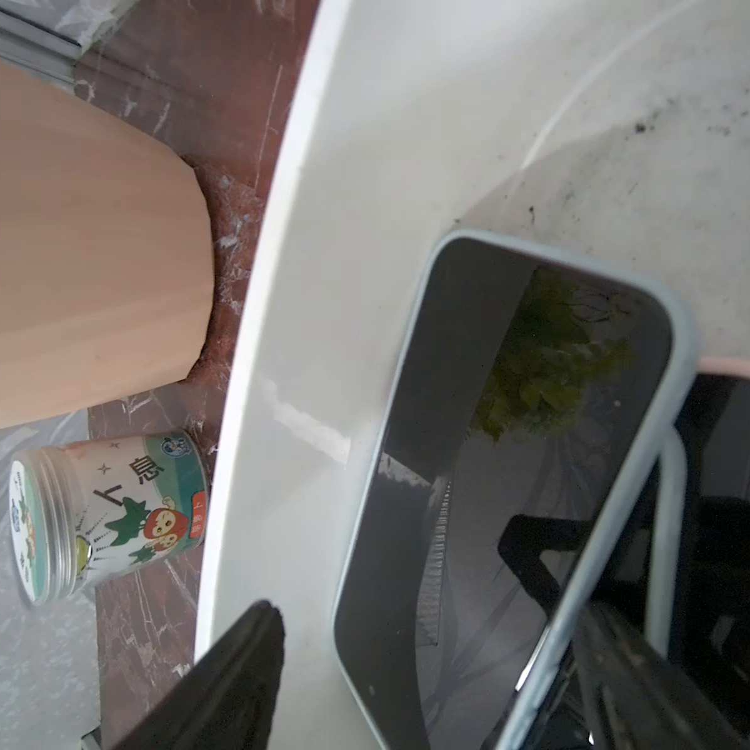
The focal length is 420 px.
> Along the gripper's pointing direction, how far is the fingertip plane from the light-blue-cased phone at column 504, row 454? In cm, please.
I'd say 2.4 cm.
> Is the light-blue-cased phone at column 504, row 454 leftward or rightward of the gripper?
Right, I think.
